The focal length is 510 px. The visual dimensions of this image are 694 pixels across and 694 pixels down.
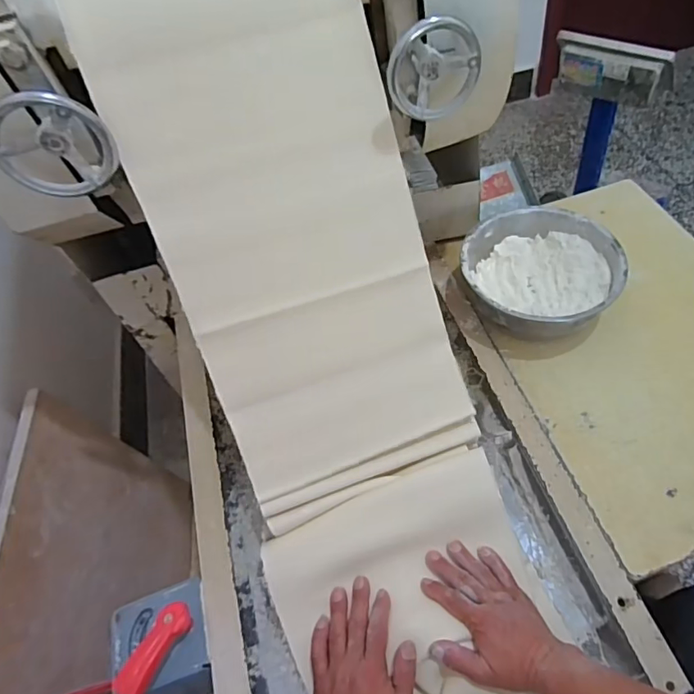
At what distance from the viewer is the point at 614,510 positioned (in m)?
0.53

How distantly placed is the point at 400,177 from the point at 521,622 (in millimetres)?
483

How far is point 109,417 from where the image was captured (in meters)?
1.29

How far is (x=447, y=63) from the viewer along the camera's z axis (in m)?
0.50

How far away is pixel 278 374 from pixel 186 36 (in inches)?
13.73

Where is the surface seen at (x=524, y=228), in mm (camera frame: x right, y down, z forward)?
(276, -183, 756)

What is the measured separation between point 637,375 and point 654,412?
0.184 ft

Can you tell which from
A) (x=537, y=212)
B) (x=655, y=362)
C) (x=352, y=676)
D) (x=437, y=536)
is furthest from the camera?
(x=537, y=212)

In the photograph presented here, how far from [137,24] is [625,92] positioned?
3.014ft

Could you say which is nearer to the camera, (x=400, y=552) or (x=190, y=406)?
(x=400, y=552)

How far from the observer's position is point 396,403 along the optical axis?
61.3 centimetres

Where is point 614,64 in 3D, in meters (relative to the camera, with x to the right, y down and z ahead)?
(0.539, -0.568, 0.962)

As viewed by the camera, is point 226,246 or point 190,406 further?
point 190,406

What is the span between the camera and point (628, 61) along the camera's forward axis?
0.94 m

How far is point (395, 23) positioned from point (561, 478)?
52.4cm

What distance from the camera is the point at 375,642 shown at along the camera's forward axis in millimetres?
514

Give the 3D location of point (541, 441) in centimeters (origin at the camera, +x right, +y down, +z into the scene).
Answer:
(23.9, 11.5, 59.2)

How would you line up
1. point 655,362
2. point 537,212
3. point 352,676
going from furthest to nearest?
point 537,212 → point 655,362 → point 352,676

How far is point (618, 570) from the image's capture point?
0.49 m

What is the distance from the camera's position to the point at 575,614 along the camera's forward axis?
519 mm

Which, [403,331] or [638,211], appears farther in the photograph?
[638,211]

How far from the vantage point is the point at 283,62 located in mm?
545

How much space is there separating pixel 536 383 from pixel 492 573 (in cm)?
24.8
